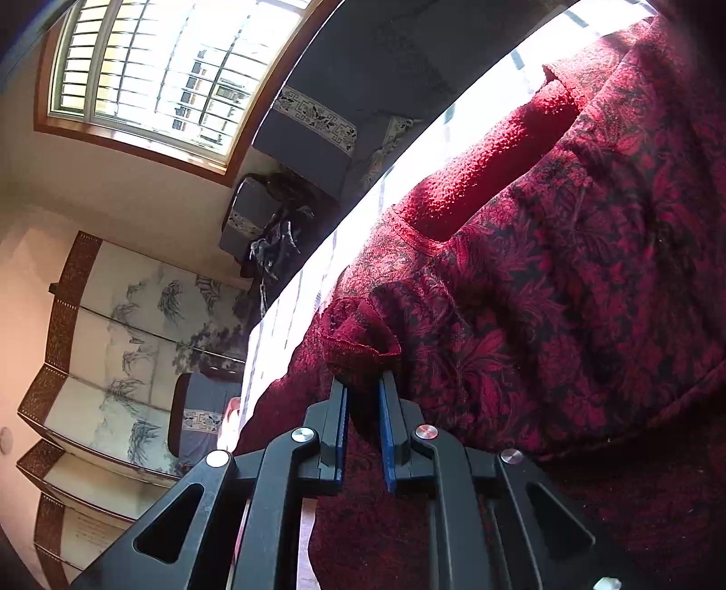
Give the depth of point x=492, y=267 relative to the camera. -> 11.0 centimetres.
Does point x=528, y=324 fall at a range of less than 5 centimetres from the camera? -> No.
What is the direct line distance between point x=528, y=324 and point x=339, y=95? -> 104.4 centimetres.
